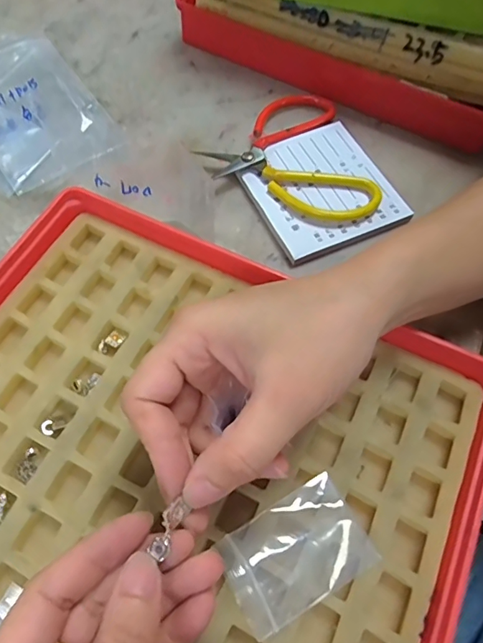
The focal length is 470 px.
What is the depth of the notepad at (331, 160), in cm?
33.1
